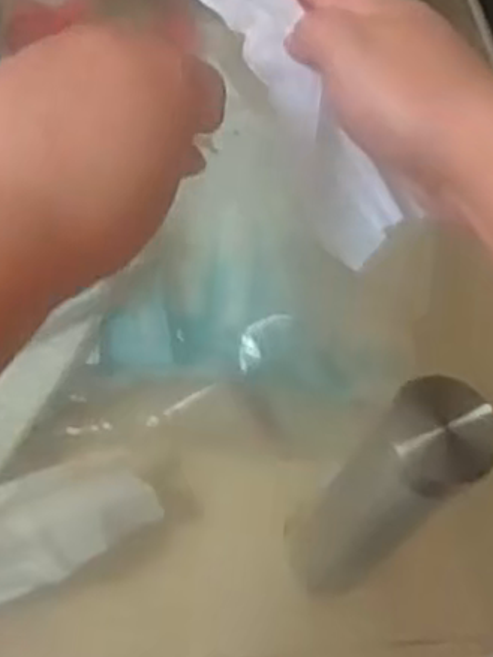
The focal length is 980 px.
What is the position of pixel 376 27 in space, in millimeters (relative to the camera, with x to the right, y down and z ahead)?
(43, -102, 332)

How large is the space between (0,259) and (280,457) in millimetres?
284

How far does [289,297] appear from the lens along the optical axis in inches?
20.28

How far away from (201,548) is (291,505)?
51 mm

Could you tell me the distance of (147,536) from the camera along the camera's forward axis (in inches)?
19.54

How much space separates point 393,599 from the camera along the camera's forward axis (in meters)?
0.496

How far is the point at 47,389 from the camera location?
485 millimetres

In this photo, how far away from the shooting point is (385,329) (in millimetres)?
524

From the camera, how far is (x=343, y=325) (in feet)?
1.719

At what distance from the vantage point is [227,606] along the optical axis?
0.490 metres

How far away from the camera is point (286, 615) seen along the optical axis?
1.610 feet

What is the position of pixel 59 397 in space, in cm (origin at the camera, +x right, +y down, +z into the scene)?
(-9.4, 3.4, 48.7)

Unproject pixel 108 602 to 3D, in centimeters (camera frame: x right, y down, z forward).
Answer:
(-6.8, 13.2, 48.2)

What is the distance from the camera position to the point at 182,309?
20.20 inches
